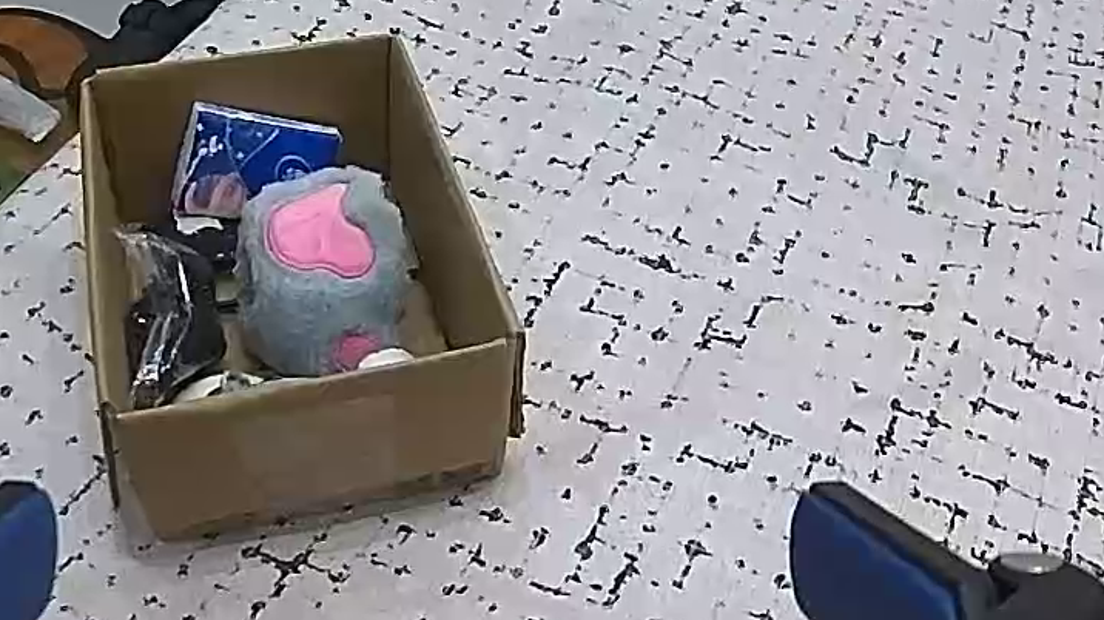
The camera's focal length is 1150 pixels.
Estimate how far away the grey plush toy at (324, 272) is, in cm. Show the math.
Physical size ≈ 7.4 cm
Edge pixels: (241, 292), (414, 252)
Size in pixels = √((414 − 241)² + (292 − 252)²) = 178 px
Distance from the camera = focal length × physical size ÷ size in pixels = 1150 × 7.4 ÷ 178 = 47.8 cm
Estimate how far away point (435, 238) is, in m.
0.51
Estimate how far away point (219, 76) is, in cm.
53.3
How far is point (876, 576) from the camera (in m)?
0.11
